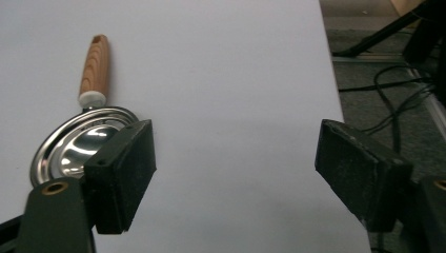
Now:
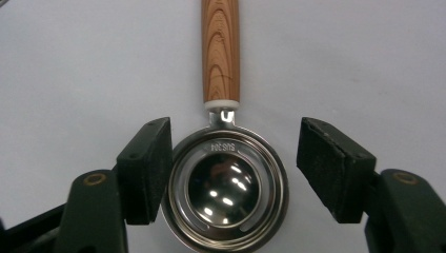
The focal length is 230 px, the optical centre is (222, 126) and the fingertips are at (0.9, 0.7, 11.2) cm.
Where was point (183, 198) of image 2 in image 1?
[56, 166]
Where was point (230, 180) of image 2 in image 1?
[98, 143]
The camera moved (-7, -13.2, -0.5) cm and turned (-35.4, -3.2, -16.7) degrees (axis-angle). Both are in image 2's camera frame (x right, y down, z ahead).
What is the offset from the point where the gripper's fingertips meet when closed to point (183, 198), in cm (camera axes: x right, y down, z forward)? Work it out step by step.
Match in image 1: (56, 166)
Lens distortion: small
With the camera's turn undone = (56, 166) rotated by (35.4, 3.2, 16.7) degrees = (68, -38)
Shift in y = -38 - 198 = -236 px
Pixels from centre = -38 - 126 = -164 px
Depth = (focal length × move down - pixels from centre × move ahead) / shift = (230 × (-13.2) - (-164) × (-0.5)) / (-236) = (-3036 - 82) / (-236) = -3118 / (-236) = 13.2 cm
Right of the camera = (x - centre x) × depth / focal length = (183 - 222) × 13.2 / 230 = -2.2 cm
Down from the camera = (y - centre y) × depth / focal length = (198 - 126) × 13.2 / 230 = 4.1 cm
Offset = (right, down, depth) - fingertips = (-2.2, 4.1, 13.2) - (0.9, 0.7, 11.2) = (-3.1, 3.4, 2.0) cm
Between the fingers? no
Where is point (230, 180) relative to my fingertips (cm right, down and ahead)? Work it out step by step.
Match in image 1: (98, 143)
Lens distortion: small
With the camera's turn undone = (98, 143) rotated by (35.4, 3.2, 16.7) degrees = (113, -55)
Shift in y = -55 - 180 = -235 px
Pixels from centre = -55 - 126 = -181 px
Depth = (focal length × move down - pixels from centre × move ahead) / shift = (230 × (-13.2) - (-181) × (-0.5)) / (-235) = (-3036 - 90.5) / (-235) = -3126.5 / (-235) = 13.3 cm
Right of the camera = (x - centre x) × depth / focal length = (230 - 222) × 13.3 / 230 = 0.5 cm
Down from the camera = (y - centre y) × depth / focal length = (180 - 126) × 13.3 / 230 = 3.1 cm
Offset = (right, down, depth) - fingertips = (0.5, 3.1, 13.3) - (0.9, 0.7, 11.2) = (-0.4, 2.4, 2.1) cm
Between the fingers? no
